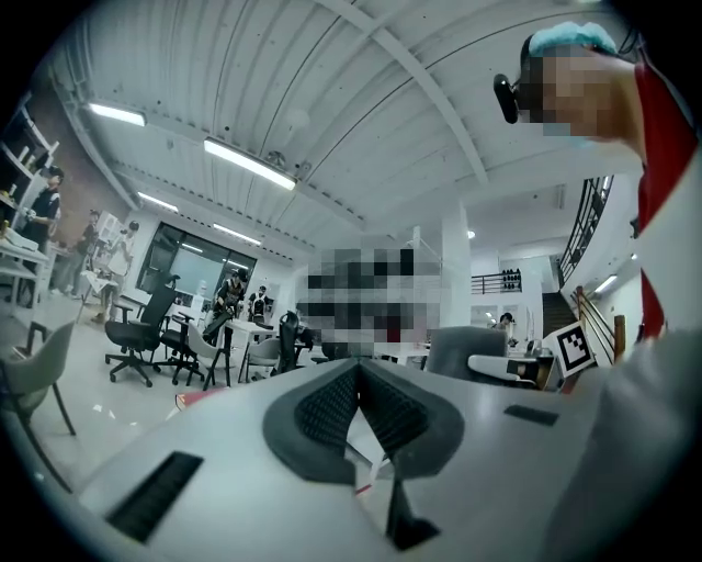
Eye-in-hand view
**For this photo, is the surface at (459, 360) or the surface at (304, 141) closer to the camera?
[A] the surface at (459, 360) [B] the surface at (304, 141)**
[A]

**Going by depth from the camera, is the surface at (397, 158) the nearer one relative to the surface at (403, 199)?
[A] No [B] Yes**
[B]

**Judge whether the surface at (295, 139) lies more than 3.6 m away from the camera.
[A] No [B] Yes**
[A]

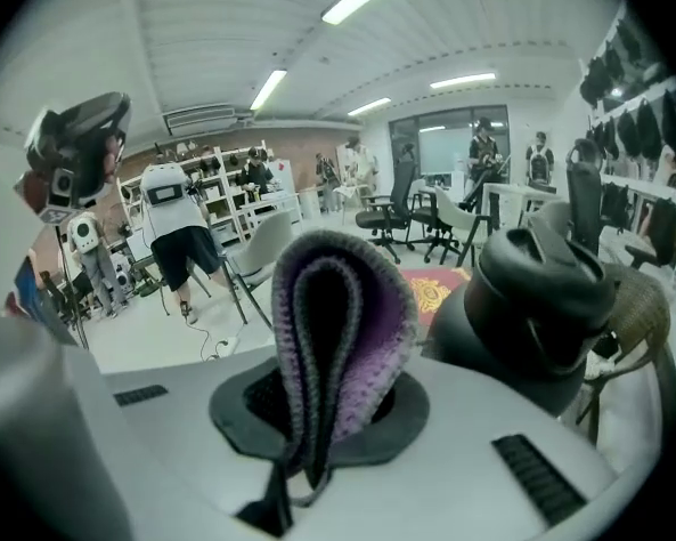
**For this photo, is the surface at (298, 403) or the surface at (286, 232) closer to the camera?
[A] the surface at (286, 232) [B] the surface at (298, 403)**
[B]

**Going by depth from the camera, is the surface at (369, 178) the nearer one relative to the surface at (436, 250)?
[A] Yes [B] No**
[B]

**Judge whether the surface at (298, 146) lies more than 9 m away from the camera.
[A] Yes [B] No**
[B]

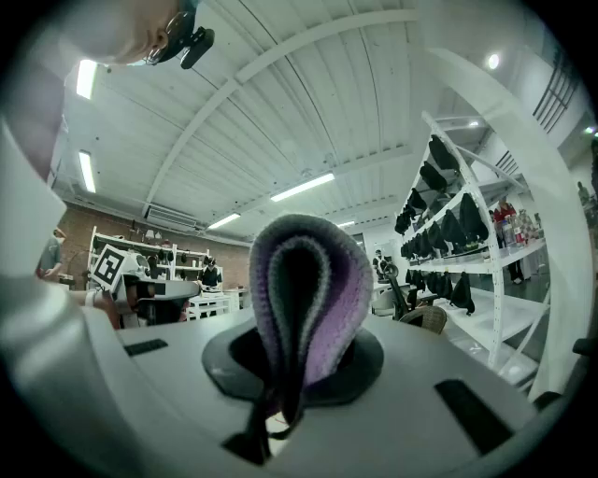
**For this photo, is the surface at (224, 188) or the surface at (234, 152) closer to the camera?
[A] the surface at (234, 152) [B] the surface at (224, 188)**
[A]

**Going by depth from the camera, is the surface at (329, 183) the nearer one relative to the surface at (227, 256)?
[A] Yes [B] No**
[A]

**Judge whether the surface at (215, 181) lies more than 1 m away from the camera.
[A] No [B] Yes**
[B]

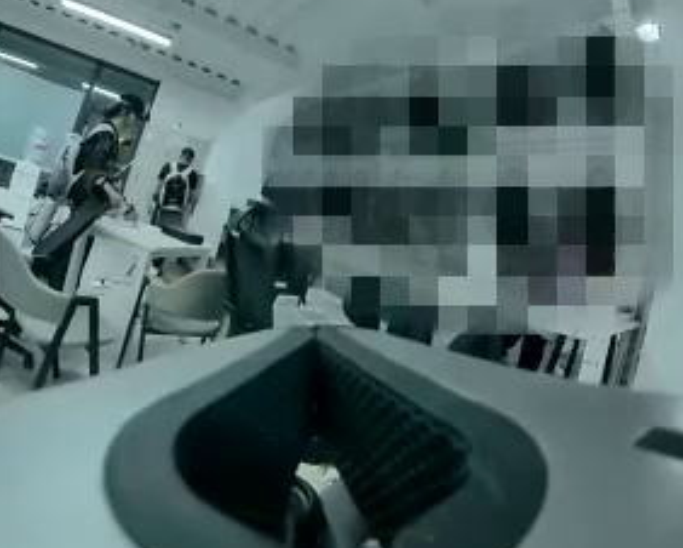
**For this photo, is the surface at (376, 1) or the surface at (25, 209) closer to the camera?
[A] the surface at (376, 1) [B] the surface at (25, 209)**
[A]

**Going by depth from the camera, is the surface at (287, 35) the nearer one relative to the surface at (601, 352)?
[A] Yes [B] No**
[B]

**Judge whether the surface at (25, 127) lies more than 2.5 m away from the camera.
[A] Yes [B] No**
[A]

